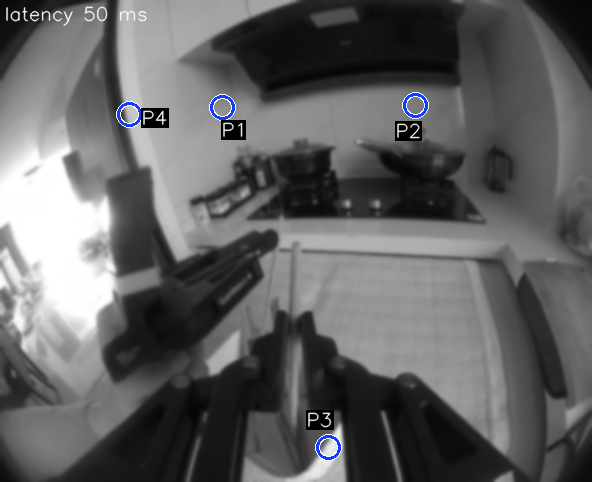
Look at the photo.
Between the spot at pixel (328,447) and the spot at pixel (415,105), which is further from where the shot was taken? the spot at pixel (415,105)
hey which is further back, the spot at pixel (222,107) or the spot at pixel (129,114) the spot at pixel (222,107)
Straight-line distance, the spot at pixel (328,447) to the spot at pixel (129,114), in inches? about 36.7 inches
